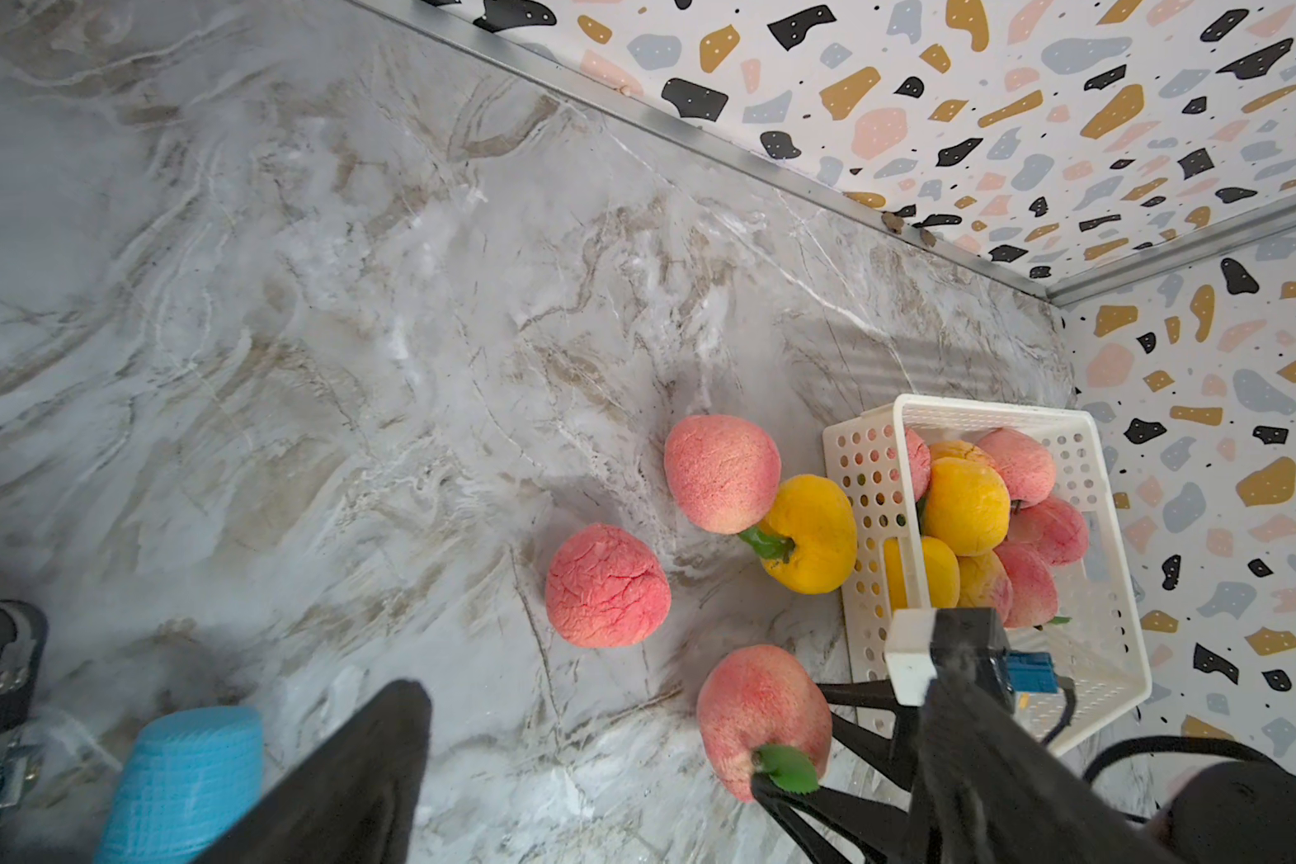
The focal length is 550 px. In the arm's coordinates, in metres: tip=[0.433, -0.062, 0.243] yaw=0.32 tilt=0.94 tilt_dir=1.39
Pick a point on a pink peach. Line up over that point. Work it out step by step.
Pink peach: at (606, 590)
Going straight down, the gripper lands at: (423, 625)
Gap right in the image ≈ 0.073 m
Gap up in the image ≈ 0.016 m
Image right, in the arm's axes = (cos(yaw), sin(yaw)) = (cos(0.32), sin(0.32)) = (0.949, 0.315)
Image up, in the arm's axes = (-sin(yaw), cos(yaw)) = (-0.315, 0.949)
Move = gap right × image right + gap up × image up = 0.073 × (0.949, 0.315) + 0.016 × (-0.315, 0.949) = (0.064, 0.038) m
New position = tip + move = (0.433, -0.062) + (0.064, 0.038) = (0.497, -0.024) m
Length of the move = √(0.064² + 0.038²) = 0.074 m
Lined up before the move (within 0.02 m)? 0.074 ≥ 0.02, so no
